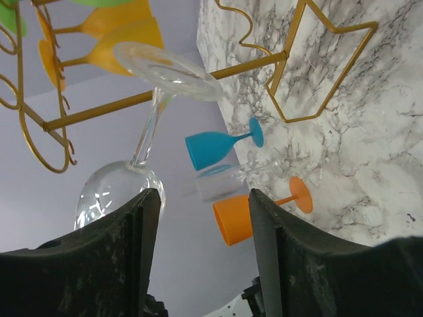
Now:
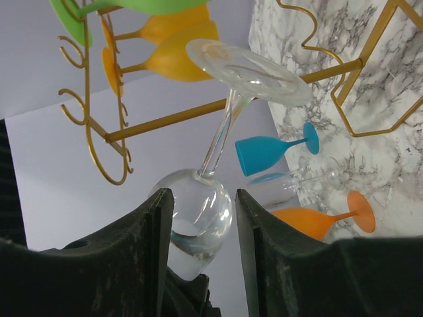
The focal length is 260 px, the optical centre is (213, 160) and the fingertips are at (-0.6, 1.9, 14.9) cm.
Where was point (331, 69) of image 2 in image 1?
[258, 61]
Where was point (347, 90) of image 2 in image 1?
[277, 81]
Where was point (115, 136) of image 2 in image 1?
[54, 124]
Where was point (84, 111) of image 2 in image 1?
[17, 97]
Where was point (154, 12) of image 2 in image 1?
[95, 5]
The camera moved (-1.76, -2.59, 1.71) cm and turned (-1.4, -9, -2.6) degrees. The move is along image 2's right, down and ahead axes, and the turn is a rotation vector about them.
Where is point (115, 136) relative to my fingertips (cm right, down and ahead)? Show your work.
Match in image 1: (54, 124)
Lens distortion: small
With the camera's turn undone = (54, 124) rotated by (1.4, 9, 2.6) degrees = (107, 115)
Parallax in y = 115 − 136 = -21 px
Pixels from centre = 115 − 160 = -45 px
Depth = (focal length × move down − pixels from centre × move ahead) ÷ parallax = (260 × (-2.59) − (-45) × 1.71) ÷ (-21) = (-673.4 − (-76.95)) ÷ (-21) = -596.45 ÷ (-21) = 28.4 cm
Right of the camera = (x − centre x) × depth ÷ focal length = (115 − 213) × 28.4 ÷ 260 = -10.7 cm
Down from the camera = (y − centre y) × depth ÷ focal length = (136 − 160) × 28.4 ÷ 260 = -2.6 cm
From the fingertips = (right, down, depth) − fingertips = (-10.7, -2.6, 28.4) − (-0.6, 1.9, 14.9) = (-10.1, -4.5, 13.5) cm
Between the fingers? no
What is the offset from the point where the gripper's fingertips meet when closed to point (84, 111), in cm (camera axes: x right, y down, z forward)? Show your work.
Match in image 1: (17, 97)
Lens distortion: small
With the camera's turn undone = (17, 97) rotated by (1.4, 9, 2.6) degrees = (77, 89)
Parallax in y = 89 − 111 = -22 px
Pixels from centre = 89 − 160 = -71 px
Depth = (focal length × move down − pixels from centre × move ahead) ÷ parallax = (260 × (-2.59) − (-71) × 1.71) ÷ (-22) = (-673.4 − (-121.41)) ÷ (-22) = -551.99 ÷ (-22) = 25.1 cm
Right of the camera = (x − centre x) × depth ÷ focal length = (84 − 213) × 25.1 ÷ 260 = -12.5 cm
Down from the camera = (y − centre y) × depth ÷ focal length = (111 − 160) × 25.1 ÷ 260 = -4.7 cm
From the fingertips = (right, down, depth) − fingertips = (-12.5, -4.7, 25.1) − (-0.6, 1.9, 14.9) = (-11.9, -6.6, 10.2) cm
Between the fingers? no
